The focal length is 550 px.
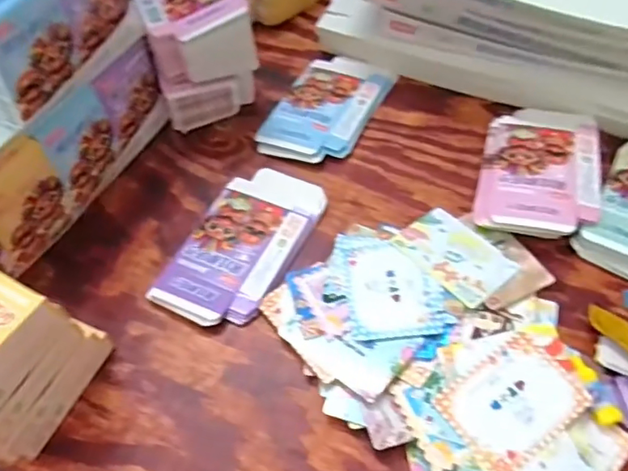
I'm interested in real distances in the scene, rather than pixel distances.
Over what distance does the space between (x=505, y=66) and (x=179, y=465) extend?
0.444 m

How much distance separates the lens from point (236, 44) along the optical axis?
48.0 centimetres

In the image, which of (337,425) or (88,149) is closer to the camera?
(337,425)

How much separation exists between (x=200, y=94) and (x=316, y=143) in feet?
0.375

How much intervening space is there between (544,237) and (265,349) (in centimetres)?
23.9

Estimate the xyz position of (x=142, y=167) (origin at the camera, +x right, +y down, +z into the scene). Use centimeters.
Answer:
(-15.9, -6.4, 51.6)

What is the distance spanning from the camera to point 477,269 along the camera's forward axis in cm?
42.9

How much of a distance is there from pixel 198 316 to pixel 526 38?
1.234 ft

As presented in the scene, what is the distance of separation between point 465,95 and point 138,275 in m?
0.357

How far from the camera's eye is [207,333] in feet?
1.379

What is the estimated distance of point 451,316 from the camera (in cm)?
40.3

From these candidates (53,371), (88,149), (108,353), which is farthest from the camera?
(88,149)

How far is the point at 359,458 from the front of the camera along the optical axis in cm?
36.3

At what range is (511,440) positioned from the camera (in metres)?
0.351

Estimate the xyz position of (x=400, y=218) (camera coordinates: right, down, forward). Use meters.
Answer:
(0.074, -0.015, 0.472)

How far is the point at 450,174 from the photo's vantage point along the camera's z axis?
49.9 cm

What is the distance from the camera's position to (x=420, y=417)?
0.362 m

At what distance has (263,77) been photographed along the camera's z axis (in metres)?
0.588

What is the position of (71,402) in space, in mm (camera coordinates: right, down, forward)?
(-170, 117, 388)

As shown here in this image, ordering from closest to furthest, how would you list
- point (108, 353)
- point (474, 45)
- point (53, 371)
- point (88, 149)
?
point (53, 371) < point (108, 353) < point (88, 149) < point (474, 45)

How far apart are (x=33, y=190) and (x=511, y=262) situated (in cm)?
37.2

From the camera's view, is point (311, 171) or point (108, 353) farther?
point (311, 171)

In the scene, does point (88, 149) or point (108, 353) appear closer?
point (108, 353)
